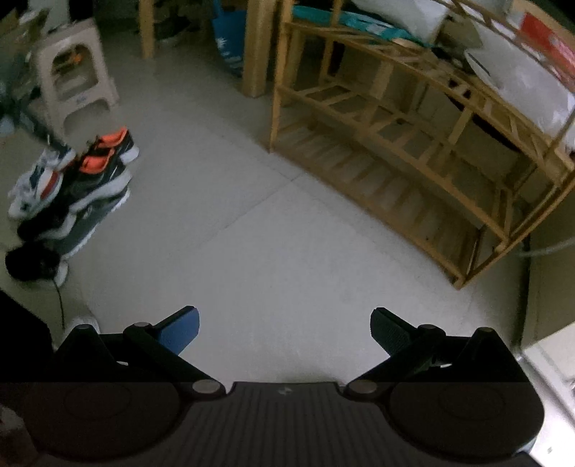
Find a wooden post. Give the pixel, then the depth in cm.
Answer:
(255,47), 82.0 cm

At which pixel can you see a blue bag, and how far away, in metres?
(226, 40), 0.958 metres

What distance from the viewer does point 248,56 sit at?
2.853ft

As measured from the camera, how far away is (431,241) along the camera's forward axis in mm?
655

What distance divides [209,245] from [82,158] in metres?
0.490

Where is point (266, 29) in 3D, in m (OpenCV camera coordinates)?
(-0.069, -0.825, 0.770)

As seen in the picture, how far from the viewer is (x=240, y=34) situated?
93.7 centimetres

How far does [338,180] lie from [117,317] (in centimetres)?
64.4

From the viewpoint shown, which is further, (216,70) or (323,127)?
(216,70)

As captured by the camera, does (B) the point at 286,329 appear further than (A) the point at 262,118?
No

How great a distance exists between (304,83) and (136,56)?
1305 millimetres

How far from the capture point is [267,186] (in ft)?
2.354

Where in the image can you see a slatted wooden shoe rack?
(413, 151)

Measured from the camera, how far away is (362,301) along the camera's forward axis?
56.3 cm

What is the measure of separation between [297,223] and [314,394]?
24.12 inches

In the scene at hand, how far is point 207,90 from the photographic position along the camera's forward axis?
102.6 cm

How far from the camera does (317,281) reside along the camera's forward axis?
57.8cm

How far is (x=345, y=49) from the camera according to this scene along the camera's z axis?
1003mm

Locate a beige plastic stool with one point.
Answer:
(72, 83)

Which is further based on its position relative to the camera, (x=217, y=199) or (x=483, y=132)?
(x=483, y=132)

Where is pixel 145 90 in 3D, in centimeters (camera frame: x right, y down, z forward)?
(-66.8, -74.9, 100.4)
